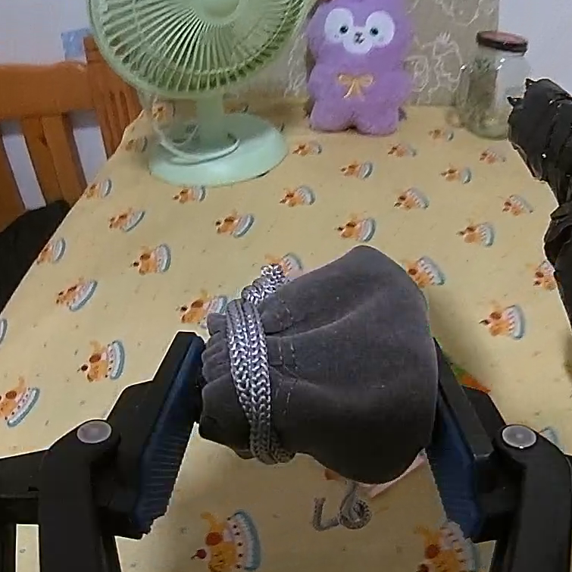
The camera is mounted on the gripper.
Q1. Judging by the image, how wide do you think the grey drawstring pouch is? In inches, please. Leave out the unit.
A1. 2.0

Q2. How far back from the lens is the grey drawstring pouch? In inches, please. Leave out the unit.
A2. 3.7

